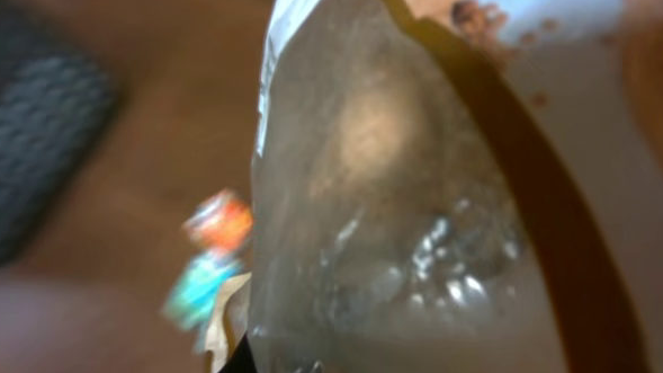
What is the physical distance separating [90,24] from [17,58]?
13.42 inches

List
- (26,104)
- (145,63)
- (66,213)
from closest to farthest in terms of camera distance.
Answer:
(26,104)
(66,213)
(145,63)

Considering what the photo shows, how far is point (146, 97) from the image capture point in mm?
596

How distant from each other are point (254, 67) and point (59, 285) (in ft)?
1.38

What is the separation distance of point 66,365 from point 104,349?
2.19 inches

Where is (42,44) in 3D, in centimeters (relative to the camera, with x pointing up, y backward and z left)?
(17.8, -45.0, 36.3)

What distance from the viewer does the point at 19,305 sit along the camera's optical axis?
0.51m

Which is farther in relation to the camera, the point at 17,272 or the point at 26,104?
the point at 17,272

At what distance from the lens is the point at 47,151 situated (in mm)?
506

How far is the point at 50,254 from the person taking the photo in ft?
1.75

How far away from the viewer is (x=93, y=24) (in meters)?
0.70

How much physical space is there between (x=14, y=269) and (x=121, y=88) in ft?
1.06

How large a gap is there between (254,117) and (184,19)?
0.906ft

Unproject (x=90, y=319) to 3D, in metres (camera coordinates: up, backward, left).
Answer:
(-0.175, -0.479, 0.317)

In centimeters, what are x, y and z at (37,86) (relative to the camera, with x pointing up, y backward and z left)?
(12.9, -46.1, 37.7)

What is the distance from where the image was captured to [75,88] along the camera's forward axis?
506mm

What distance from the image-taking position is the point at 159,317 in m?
0.46

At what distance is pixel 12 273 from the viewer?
537 mm

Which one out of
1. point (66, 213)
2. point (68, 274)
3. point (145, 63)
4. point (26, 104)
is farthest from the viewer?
point (145, 63)

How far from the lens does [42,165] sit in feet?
1.66

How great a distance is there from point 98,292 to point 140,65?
379 mm

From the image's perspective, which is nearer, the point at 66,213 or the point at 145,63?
the point at 66,213
